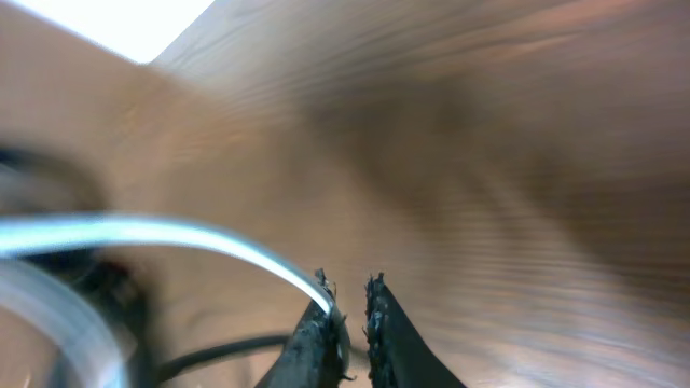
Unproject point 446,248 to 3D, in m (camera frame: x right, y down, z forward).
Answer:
(0.059, 0.032, 0.197)

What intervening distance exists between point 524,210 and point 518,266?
0.092 feet

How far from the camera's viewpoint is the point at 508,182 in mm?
183

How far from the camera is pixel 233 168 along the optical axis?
1.290 feet

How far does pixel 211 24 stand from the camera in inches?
22.81

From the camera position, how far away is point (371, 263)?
0.754ft

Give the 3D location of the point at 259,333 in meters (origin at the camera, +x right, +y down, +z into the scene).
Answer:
(-0.068, 0.117, 0.288)

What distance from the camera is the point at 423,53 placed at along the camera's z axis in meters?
0.247

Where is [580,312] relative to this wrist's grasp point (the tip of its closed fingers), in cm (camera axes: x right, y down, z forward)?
(10.2, 1.6, 5.3)

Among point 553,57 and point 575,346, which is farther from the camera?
point 553,57

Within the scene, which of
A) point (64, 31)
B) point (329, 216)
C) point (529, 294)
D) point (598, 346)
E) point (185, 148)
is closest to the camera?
point (598, 346)

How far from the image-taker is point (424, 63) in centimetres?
24.4

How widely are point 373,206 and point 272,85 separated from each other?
0.214 m

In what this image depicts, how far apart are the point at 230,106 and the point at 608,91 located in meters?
0.393

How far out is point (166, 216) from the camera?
1.609 feet

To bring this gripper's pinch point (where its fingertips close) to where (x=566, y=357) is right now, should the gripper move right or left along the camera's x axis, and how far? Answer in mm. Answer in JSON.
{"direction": "right", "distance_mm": 96}

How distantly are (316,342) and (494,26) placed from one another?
0.716ft

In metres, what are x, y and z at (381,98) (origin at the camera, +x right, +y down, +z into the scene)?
(0.030, -0.071, 0.263)

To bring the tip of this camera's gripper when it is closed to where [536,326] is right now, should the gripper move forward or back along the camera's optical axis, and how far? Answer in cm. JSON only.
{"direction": "forward", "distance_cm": 6.3}

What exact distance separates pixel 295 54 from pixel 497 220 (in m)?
0.275

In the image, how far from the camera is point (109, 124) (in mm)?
845

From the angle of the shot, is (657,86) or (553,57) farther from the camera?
(553,57)

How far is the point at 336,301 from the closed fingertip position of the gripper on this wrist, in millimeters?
151

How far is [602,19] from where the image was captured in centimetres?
17.2

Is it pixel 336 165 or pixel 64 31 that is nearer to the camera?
pixel 336 165

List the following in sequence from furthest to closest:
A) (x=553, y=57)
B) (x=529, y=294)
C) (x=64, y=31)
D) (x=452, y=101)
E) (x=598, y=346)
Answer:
(x=64, y=31), (x=452, y=101), (x=553, y=57), (x=529, y=294), (x=598, y=346)

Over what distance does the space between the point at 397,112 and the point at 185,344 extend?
316 millimetres
